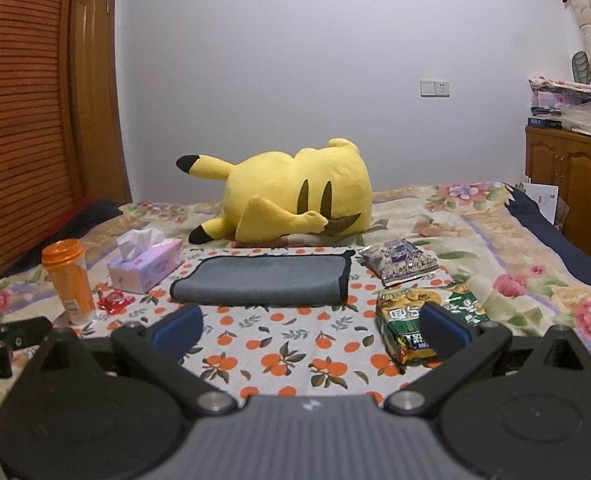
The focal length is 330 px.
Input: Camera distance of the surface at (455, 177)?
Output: Estimated at 173 cm.
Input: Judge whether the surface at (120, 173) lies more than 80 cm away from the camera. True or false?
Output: True.
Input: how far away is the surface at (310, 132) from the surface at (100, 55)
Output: About 147 cm.
